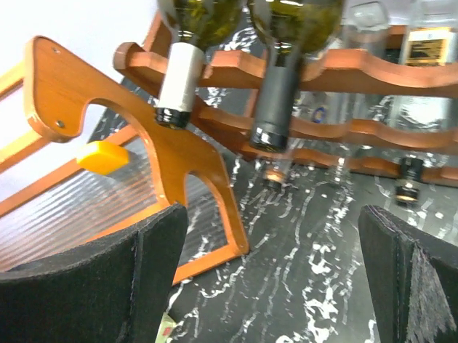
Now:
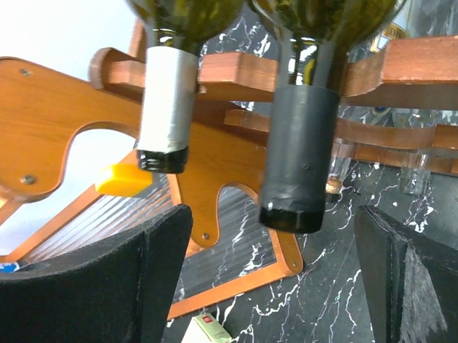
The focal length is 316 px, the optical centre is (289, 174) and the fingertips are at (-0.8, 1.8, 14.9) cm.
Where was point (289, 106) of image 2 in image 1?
[274, 77]
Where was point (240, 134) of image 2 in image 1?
[207, 131]
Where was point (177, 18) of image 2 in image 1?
[195, 25]
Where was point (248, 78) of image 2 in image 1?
[246, 67]
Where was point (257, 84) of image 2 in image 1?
[251, 71]
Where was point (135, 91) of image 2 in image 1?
[147, 76]
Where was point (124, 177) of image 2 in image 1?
[107, 153]
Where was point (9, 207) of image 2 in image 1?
[38, 144]
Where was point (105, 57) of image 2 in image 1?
[129, 48]
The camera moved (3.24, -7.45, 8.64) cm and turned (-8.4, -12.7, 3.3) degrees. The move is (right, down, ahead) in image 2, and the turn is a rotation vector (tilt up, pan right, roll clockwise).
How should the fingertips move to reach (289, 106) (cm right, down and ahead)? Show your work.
Match in image 1: (274, 77)
Lens distortion: small
With the camera's turn undone = (274, 77) rotated by (8.4, 12.7, -3.3) degrees = (338, 21)
Disparity in y = 21 - 106 = -85 px
Pixels from centre = 21 - 174 = -153 px
Depth = (focal length * move down - pixels from centre * move ahead) / disparity = (316 * (-7.45) - (-153) * 8.64) / (-85) = (-2354.2 - (-1321.92)) / (-85) = -1032.28 / (-85) = 12.1 cm
Right of the camera = (x - centre x) * depth / focal length = (289 - 289) * 12.1 / 316 = 0.0 cm
Down from the camera = (y - centre y) * depth / focal length = (106 - 174) * 12.1 / 316 = -2.6 cm
Offset = (right, down, depth) - fingertips = (0.0, -2.6, 12.1) - (-0.8, 1.8, 14.9) = (0.8, -4.4, -2.8) cm
Would the fingertips close on that exact spot? no
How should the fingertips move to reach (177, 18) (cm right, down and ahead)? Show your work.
Match in image 1: (195, 25)
Lens distortion: small
With the camera's turn undone = (195, 25) rotated by (8.4, 12.7, -3.3) degrees = (253, -24)
Disparity in x = 253 - 177 = 76 px
Pixels from centre = 253 - 289 = -36 px
Depth = (focal length * move right - pixels from centre * move ahead) / disparity = (316 * 3.24 - (-36) * 8.64) / 76 = (1023.84 - (-311.04)) / 76 = 1334.88 / 76 = 17.6 cm
Right of the camera = (x - centre x) * depth / focal length = (177 - 289) * 17.6 / 316 = -6.2 cm
Down from the camera = (y - centre y) * depth / focal length = (18 - 174) * 17.6 / 316 = -8.7 cm
Offset = (right, down, depth) - fingertips = (-6.2, -8.7, 17.6) - (-0.8, 1.8, 14.9) = (-5.4, -10.5, 2.7) cm
Would the fingertips close on that exact spot? no
